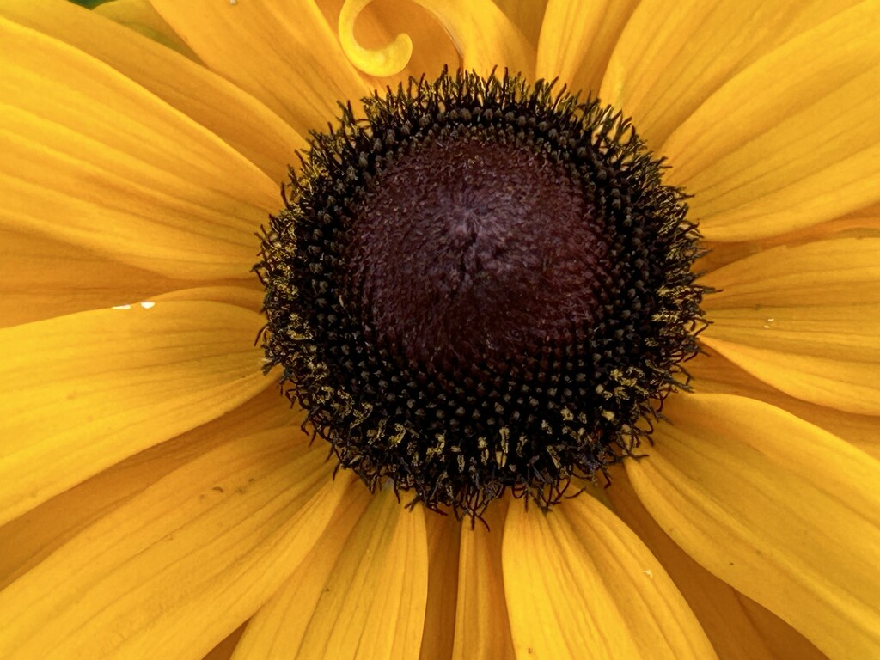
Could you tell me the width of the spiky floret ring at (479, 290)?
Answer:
~0.020 m.
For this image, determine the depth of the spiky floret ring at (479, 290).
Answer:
~0.056 m.
